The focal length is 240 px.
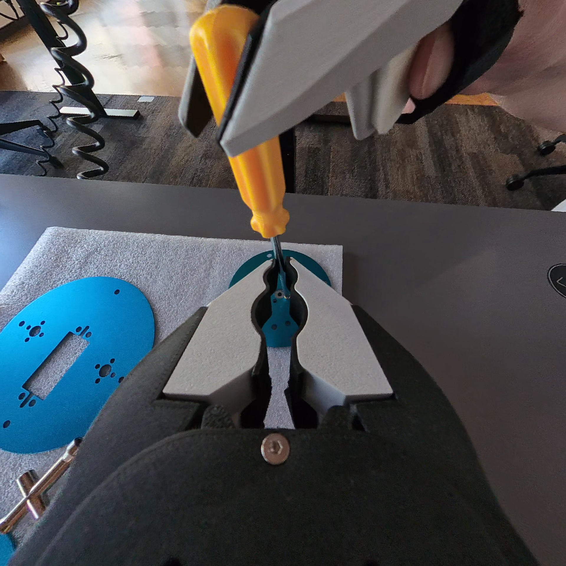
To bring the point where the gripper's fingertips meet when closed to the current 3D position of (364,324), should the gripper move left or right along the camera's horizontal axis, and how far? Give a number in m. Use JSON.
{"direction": "right", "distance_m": 0.030}

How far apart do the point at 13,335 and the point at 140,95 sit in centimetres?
232.4

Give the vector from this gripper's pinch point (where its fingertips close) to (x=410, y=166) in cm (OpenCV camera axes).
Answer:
(70.6, -63.1, 115.8)

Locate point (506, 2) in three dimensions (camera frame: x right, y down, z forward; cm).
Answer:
(5.8, -7.3, 6.2)

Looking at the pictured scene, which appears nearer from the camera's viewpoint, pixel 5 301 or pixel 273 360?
pixel 273 360

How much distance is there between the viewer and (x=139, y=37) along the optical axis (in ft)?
7.536

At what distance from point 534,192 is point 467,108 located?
0.769 meters

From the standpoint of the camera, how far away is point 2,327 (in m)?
0.181

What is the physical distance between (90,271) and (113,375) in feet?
0.319

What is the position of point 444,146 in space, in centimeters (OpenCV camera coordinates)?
(93.9, -79.5, 137.8)

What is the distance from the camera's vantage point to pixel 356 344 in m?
0.079

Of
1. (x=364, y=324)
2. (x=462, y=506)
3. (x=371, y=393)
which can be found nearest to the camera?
(x=462, y=506)

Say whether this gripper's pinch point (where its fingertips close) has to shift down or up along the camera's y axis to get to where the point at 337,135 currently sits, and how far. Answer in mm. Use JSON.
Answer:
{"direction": "up", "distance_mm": 888}

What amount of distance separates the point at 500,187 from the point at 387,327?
155.7 centimetres

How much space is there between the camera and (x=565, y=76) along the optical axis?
13.3 centimetres

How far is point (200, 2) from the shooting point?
8.893ft

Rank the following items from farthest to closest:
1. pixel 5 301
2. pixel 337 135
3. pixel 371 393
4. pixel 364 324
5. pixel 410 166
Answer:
1. pixel 337 135
2. pixel 410 166
3. pixel 5 301
4. pixel 364 324
5. pixel 371 393

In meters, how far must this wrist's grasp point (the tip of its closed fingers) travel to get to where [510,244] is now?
0.200

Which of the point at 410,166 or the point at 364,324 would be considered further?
the point at 410,166

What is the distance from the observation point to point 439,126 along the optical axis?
4.801ft

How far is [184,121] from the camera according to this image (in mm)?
71

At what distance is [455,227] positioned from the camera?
0.211 m

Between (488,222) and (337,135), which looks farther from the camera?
(337,135)

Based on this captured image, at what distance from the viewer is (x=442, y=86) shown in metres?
0.078

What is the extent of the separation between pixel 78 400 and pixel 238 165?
0.590 ft

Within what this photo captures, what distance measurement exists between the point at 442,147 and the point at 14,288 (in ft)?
5.966

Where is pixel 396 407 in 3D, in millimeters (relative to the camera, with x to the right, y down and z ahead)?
(29, 32, 62)
